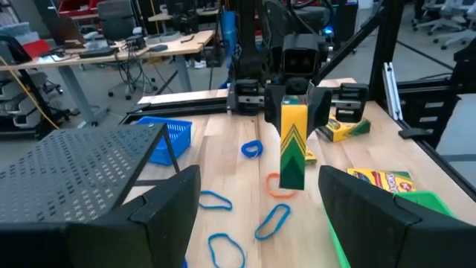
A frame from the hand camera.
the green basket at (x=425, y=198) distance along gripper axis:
18.3cm
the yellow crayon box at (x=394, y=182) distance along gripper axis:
24.4cm
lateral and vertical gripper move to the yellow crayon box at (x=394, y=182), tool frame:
24.0cm to the right; 14.7cm down
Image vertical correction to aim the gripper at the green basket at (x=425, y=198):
down
